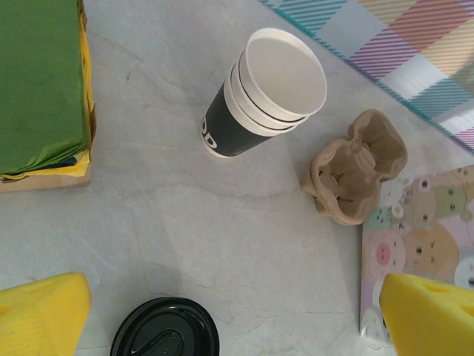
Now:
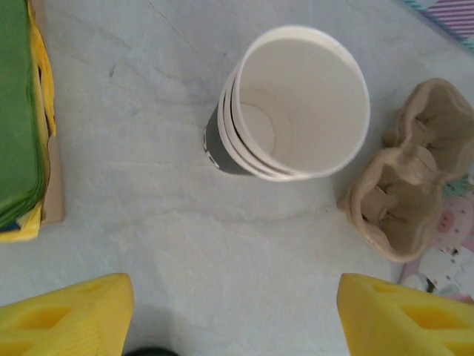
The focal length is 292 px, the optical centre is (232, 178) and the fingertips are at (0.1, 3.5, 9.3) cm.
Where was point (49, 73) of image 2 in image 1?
[89, 65]
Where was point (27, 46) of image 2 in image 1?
[78, 42]
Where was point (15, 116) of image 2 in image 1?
[69, 87]
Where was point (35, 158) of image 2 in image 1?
[82, 118]
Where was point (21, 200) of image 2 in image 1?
[74, 144]
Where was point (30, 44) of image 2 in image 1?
[80, 41]
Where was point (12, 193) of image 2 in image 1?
[68, 137]
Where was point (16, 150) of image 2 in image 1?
[68, 110]
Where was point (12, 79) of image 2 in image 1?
[67, 62]
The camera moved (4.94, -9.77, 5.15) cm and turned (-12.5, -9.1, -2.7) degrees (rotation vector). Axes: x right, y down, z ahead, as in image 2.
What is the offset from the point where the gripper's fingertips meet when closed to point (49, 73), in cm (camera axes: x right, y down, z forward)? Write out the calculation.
Same point in image 1: (89, 65)
Lens distortion: small
Corrected for the turn = (89, 65) rotated by (12.5, 9.1, 2.7) degrees = (137, -12)
Disparity in x = 137 − 49 = 88 px
Pixels from centre = 137 − 232 = -95 px
Depth = (focal length × move right − pixels from centre × move ahead) / disparity = (292 × 4.94 − (-95) × 5.15) / 88 = (1442.48 − (-489.25)) / 88 = 1931.73 / 88 = 22.0 cm
Right of the camera ≈ -14.1 cm
Down from the camera ≈ -8.0 cm
Offset = (right, down, depth) − fingertips = (-14.1, -8.0, 22.0) − (0.1, 3.5, 9.3) = (-14.2, -11.5, 12.7) cm
Between the fingers? no
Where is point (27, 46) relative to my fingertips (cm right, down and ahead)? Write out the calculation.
Same point in image 1: (78, 42)
Lens distortion: small
Corrected for the turn = (78, 42) rotated by (12.5, 9.1, 2.7) degrees = (125, -39)
Disparity in x = 125 − 27 = 98 px
Pixels from centre = 125 − 232 = -107 px
Depth = (focal length × move right − pixels from centre × move ahead) / disparity = (292 × 4.94 − (-107) × 5.15) / 98 = (1442.48 − (-551.05)) / 98 = 1993.53 / 98 = 20.3 cm
Right of the camera ≈ -14.5 cm
Down from the camera ≈ -9.3 cm
Offset = (right, down, depth) − fingertips = (-14.5, -9.3, 20.3) − (0.1, 3.5, 9.3) = (-14.6, -12.8, 11.0) cm
Between the fingers? no
